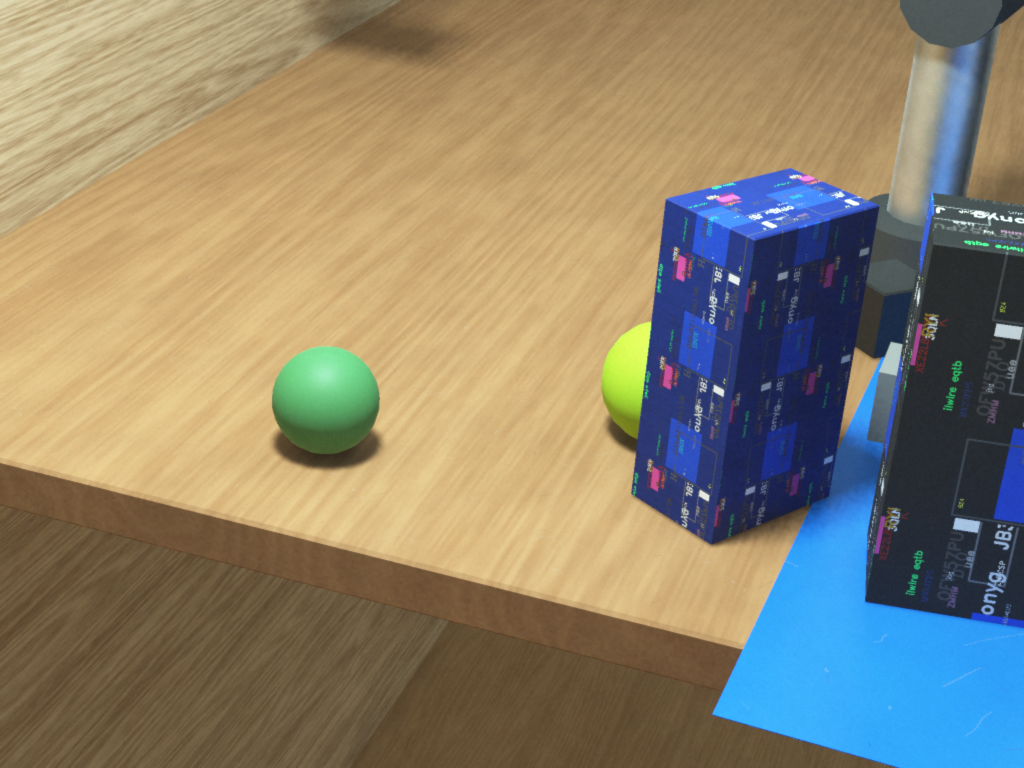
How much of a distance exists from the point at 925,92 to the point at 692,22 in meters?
0.63

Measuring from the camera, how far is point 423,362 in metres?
1.08

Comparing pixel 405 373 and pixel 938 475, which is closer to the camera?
pixel 938 475

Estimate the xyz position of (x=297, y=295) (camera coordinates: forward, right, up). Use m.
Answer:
(1.154, -0.137, 0.057)

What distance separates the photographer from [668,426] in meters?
0.92

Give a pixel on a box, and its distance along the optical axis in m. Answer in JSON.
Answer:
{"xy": [750, 350], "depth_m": 0.872}

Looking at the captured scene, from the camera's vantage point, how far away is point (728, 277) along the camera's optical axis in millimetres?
860

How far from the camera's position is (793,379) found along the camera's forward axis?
90.4 centimetres

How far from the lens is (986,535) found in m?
0.85

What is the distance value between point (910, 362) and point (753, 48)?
0.97 meters

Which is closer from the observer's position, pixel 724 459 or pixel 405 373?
pixel 724 459

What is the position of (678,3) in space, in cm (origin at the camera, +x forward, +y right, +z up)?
(187.1, 17.3, 39.5)

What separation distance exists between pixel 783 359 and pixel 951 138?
392mm

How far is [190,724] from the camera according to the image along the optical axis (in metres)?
1.68

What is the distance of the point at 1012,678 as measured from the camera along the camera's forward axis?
831 mm

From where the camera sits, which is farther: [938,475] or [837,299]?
[837,299]

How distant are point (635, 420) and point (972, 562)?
0.676 feet

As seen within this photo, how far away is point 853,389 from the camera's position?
109.0cm
